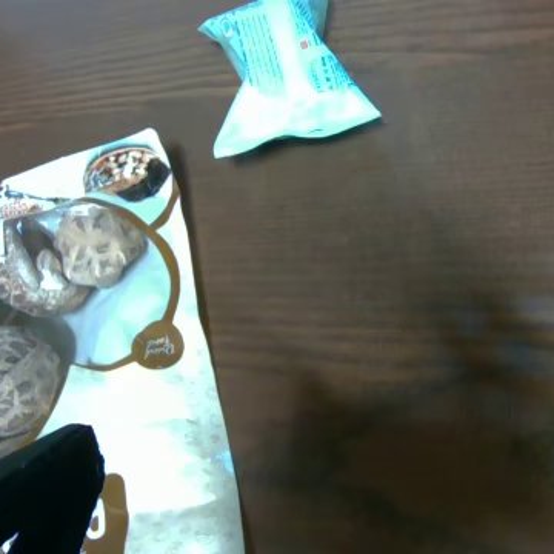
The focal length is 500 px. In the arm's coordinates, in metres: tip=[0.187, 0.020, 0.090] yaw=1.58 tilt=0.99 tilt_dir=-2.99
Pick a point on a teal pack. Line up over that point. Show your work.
Teal pack: at (287, 70)
Going straight down, the gripper lands at: (390, 506)
Error right in the image ≈ -0.041 m
Error up in the image ≈ 0.202 m
Image right, in the arm's axes = (cos(yaw), sin(yaw)) = (cos(1.58), sin(1.58)) = (-0.009, 1.000)
Image up, in the arm's axes = (-sin(yaw), cos(yaw)) = (-1.000, -0.009)
Move = error right × image right + error up × image up = -0.041 × (-0.009, 1.000) + 0.202 × (-1.000, -0.009) = (-0.202, -0.043) m
Goal = tip + move = (0.187, 0.020) + (-0.202, -0.043) = (-0.015, -0.023) m
Distance to move = √((-0.202)² + (-0.043)²) = 0.207 m
Lined up before moving (within 0.02 m)? 0.207 ≥ 0.02, so no
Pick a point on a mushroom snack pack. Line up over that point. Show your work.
Mushroom snack pack: at (10, 307)
Going straight down, the gripper lands at: (390, 506)
Error right in the image ≈ -0.161 m
Error up in the image ≈ 0.077 m
Image right, in the arm's axes = (cos(yaw), sin(yaw)) = (cos(1.58), sin(1.58)) = (-0.009, 1.000)
Image up, in the arm's axes = (-sin(yaw), cos(yaw)) = (-1.000, -0.009)
Move = error right × image right + error up × image up = -0.161 × (-0.009, 1.000) + 0.077 × (-1.000, -0.009) = (-0.076, -0.162) m
Goal = tip + move = (0.187, 0.020) + (-0.076, -0.162) = (0.111, -0.142) m
Distance to move = √((-0.076)² + (-0.162)²) = 0.179 m
Lined up before moving (within 0.02 m)? 0.179 ≥ 0.02, so no
